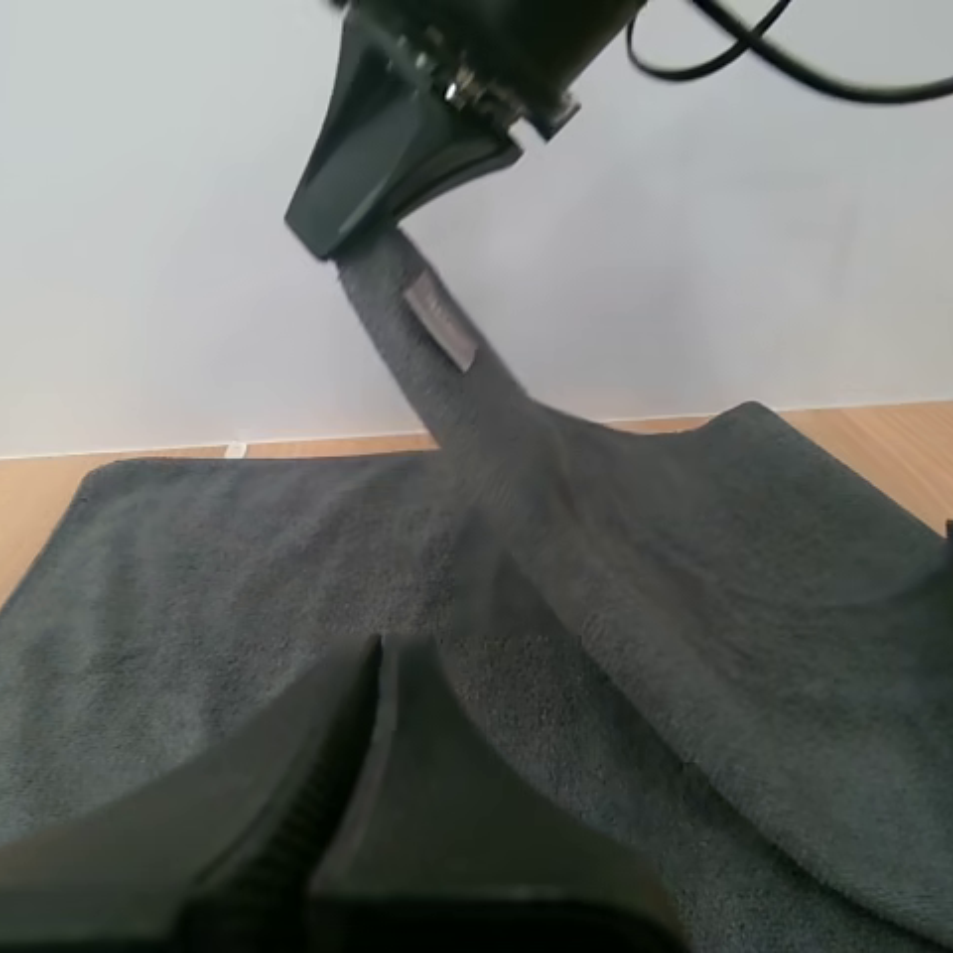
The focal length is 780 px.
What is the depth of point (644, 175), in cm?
41.7
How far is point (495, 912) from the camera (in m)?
0.047
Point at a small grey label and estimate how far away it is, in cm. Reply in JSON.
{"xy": [435, 308], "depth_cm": 25.3}
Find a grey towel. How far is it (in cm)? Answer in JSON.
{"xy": [793, 693], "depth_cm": 28.1}
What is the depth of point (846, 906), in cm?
21.5
